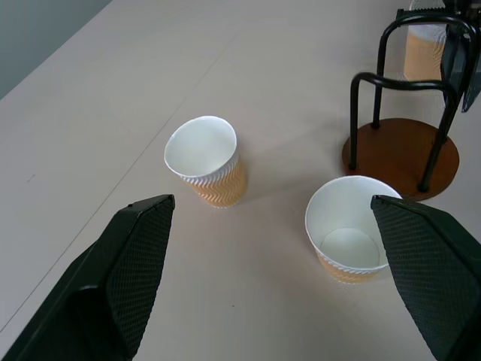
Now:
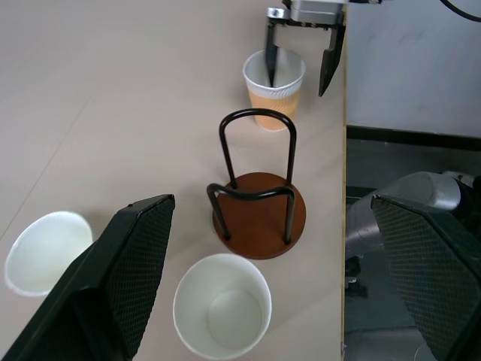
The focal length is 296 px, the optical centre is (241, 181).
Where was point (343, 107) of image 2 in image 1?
out of view
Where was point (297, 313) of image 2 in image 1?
hidden
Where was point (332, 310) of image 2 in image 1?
hidden
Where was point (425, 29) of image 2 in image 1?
out of view
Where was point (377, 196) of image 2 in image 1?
on the gripper
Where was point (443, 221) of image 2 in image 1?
on the gripper
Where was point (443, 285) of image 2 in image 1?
on the gripper
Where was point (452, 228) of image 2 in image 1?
on the gripper
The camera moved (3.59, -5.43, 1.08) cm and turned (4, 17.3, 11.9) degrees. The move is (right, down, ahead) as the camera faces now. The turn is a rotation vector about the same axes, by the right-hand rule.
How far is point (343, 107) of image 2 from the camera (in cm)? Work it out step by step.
Match in image 1: out of view, so can't triangulate
Depth by eye: about 41.5 cm
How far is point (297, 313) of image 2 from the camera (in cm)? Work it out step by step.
Match in image 1: hidden, so can't triangulate
Depth by eye: about 28.9 cm
